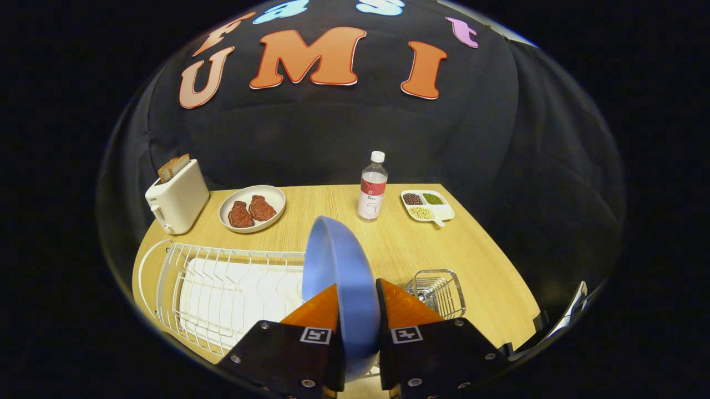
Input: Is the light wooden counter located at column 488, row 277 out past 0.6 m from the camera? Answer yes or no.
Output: no
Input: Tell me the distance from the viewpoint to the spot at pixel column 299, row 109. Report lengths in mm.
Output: 473 mm
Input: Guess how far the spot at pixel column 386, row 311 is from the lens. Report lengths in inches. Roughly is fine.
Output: 3 in
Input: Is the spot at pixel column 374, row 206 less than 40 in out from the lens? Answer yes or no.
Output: yes
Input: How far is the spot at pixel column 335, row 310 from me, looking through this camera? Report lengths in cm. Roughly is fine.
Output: 9 cm
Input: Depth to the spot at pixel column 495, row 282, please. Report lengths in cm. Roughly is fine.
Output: 29 cm
